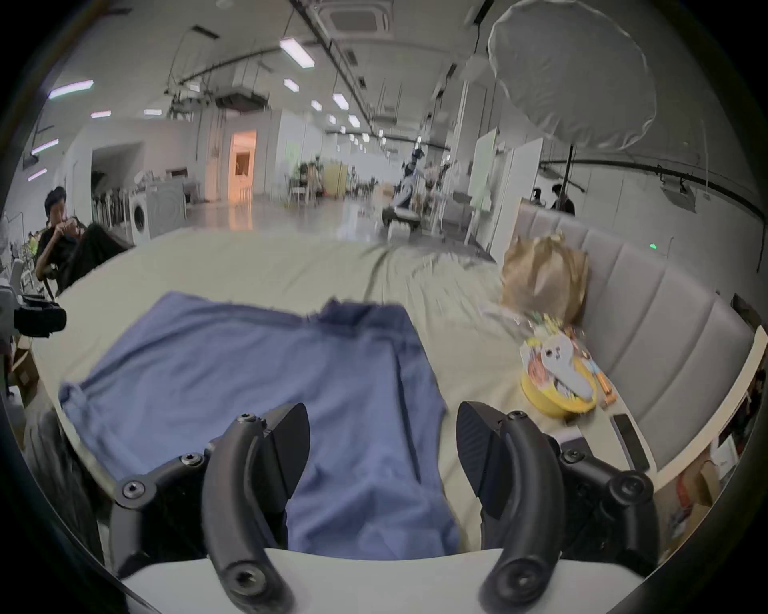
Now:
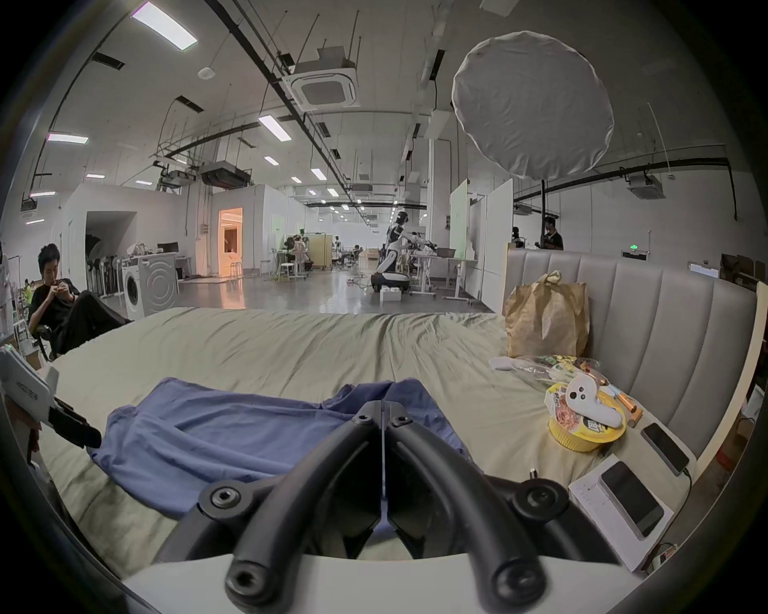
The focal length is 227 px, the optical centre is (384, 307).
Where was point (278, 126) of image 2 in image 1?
[301, 50]
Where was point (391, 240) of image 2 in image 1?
[406, 175]
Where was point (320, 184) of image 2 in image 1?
[341, 112]
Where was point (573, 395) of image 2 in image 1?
[548, 353]
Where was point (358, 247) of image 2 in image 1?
[374, 180]
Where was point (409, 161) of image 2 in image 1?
[439, 100]
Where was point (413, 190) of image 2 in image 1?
[439, 130]
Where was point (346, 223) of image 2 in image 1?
[364, 154]
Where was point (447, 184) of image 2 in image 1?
[476, 130]
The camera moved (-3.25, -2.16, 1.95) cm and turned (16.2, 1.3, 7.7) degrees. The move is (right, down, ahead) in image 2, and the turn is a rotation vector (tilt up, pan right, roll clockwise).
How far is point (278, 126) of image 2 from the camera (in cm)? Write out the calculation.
In image 1: (301, 50)
Lens distortion: too large to triangulate
Estimated depth ≈ 327.3 cm
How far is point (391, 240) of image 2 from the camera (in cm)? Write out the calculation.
In image 1: (406, 175)
Lens distortion: too large to triangulate
Estimated depth ≈ 406.5 cm
